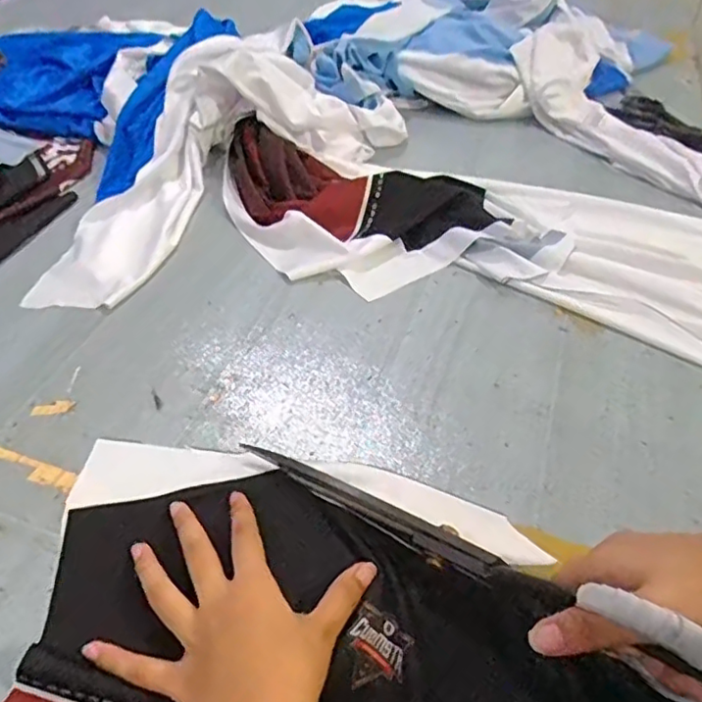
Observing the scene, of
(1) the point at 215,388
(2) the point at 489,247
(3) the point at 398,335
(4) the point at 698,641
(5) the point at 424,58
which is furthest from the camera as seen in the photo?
(5) the point at 424,58

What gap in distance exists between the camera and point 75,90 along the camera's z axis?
763mm

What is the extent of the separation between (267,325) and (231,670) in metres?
0.29

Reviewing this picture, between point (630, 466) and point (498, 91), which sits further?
point (498, 91)

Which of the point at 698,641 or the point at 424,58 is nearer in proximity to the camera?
the point at 698,641

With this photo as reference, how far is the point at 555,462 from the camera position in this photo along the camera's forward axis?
1.343 feet

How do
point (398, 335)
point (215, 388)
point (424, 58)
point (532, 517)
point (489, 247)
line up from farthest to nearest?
point (424, 58)
point (489, 247)
point (398, 335)
point (215, 388)
point (532, 517)

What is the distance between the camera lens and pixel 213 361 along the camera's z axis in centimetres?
47.3

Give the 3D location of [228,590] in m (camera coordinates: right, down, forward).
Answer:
(-0.065, 0.128, 0.317)

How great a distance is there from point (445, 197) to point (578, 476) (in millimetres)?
314

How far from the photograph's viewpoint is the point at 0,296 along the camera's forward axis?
0.53 metres

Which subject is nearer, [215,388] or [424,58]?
[215,388]

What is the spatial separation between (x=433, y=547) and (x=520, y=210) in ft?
1.26

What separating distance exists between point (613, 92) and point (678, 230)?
1.101 feet

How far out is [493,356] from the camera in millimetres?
483

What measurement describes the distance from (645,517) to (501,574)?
125 mm

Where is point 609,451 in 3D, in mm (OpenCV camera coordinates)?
(182, 71, 417)

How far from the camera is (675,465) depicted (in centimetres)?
41.0

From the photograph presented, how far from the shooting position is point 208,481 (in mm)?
394

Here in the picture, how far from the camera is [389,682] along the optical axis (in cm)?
31.2

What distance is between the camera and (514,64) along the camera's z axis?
78.6 centimetres

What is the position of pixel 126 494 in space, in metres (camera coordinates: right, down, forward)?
(-0.148, 0.095, 0.391)

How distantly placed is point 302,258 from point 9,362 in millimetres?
261
